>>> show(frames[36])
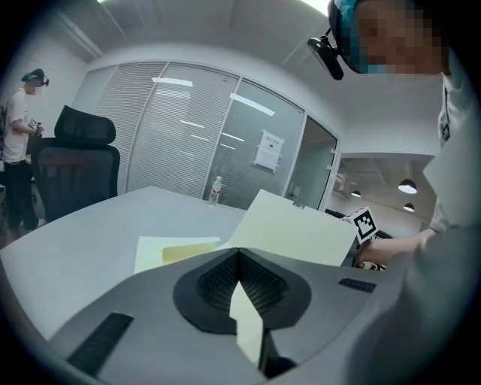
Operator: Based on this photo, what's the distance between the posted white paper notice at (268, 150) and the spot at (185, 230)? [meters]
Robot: Approx. 1.36 meters
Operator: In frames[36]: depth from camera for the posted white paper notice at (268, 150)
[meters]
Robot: Approx. 1.41 meters
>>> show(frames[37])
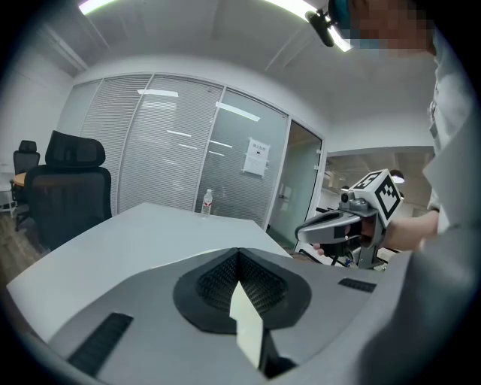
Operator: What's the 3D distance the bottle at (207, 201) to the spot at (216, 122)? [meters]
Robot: Approx. 1.07 meters
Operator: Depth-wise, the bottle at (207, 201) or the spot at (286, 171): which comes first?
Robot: The bottle at (207, 201)
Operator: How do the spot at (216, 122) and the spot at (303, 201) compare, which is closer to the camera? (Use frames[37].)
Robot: The spot at (216, 122)
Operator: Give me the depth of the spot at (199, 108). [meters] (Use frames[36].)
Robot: Approx. 1.15 meters
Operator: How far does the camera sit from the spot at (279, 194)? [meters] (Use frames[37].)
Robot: Approx. 2.62 meters
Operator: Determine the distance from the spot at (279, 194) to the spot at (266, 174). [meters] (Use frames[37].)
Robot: Approx. 1.23 meters
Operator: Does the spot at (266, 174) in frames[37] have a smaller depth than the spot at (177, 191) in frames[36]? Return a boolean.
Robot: False
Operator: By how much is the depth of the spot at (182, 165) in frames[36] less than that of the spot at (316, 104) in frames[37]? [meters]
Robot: 0.45 meters
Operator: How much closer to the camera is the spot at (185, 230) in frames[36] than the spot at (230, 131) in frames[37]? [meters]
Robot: 0.91 meters
